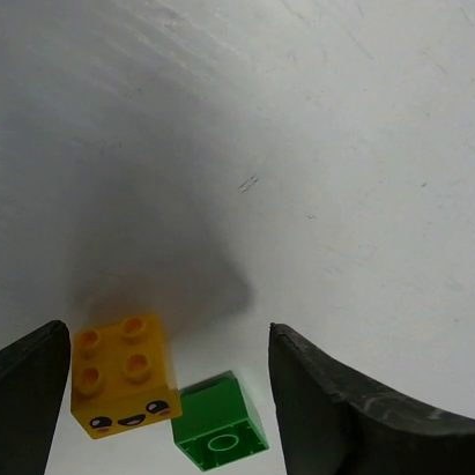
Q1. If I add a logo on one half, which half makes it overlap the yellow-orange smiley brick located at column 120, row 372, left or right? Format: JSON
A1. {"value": "left"}

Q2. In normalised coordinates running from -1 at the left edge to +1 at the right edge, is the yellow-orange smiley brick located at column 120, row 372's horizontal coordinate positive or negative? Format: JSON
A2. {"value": "negative"}

